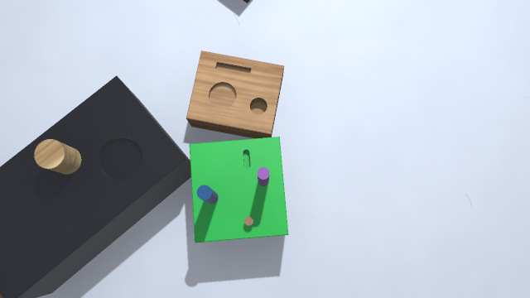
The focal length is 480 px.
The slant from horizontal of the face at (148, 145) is 0°.
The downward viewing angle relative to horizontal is 80°.
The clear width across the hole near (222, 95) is 2 centimeters.
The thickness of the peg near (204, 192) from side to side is 1 centimeter.
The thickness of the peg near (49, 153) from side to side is 2 centimeters.
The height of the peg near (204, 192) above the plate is 4 centimeters.
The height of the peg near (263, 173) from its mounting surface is 4 centimeters.
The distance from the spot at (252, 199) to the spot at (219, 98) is 9 centimeters.
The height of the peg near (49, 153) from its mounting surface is 3 centimeters.
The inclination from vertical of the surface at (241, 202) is 90°.
